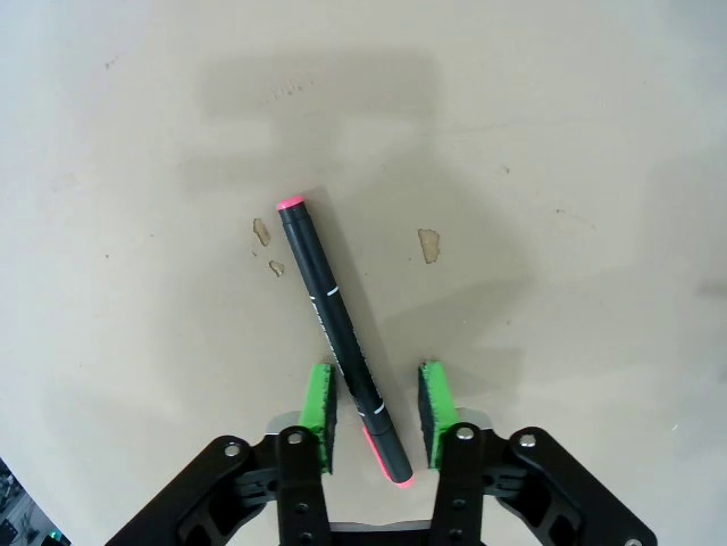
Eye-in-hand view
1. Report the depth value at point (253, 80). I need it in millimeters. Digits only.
122
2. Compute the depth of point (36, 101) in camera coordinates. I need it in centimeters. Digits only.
12.6
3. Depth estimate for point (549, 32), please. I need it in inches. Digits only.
4.3
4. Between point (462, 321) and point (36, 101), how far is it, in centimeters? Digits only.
20.2
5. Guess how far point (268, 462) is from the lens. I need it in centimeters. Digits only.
9.9
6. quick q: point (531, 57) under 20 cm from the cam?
yep
